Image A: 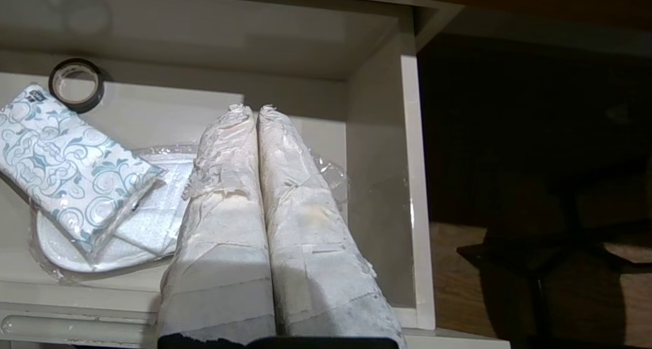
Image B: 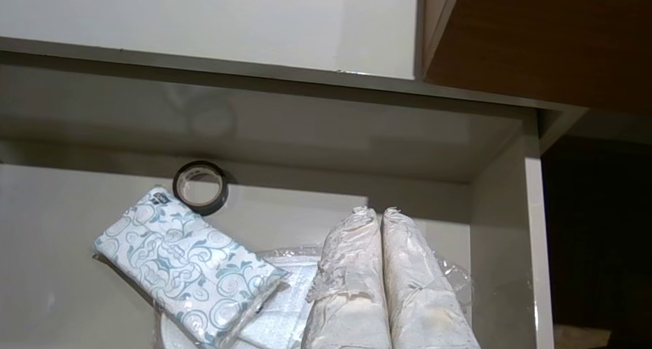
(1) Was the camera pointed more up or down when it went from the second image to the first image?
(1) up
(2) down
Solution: 2
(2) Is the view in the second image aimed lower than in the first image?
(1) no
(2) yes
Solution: 1
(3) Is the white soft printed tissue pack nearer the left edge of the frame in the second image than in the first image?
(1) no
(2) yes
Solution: 1
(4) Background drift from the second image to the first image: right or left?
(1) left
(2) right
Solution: 1
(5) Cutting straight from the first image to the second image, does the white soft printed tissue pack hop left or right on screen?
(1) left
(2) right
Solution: 2
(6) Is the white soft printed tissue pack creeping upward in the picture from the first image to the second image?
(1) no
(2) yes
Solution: 1
